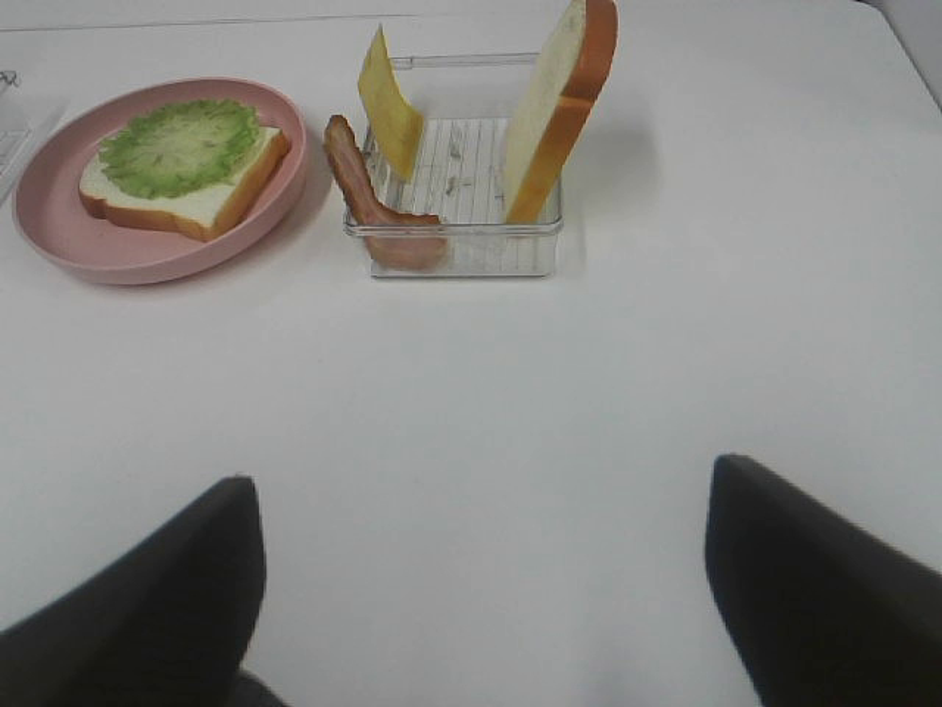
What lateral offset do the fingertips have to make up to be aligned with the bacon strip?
3.5 centimeters left
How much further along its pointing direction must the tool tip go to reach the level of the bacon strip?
Approximately 34.6 centimeters
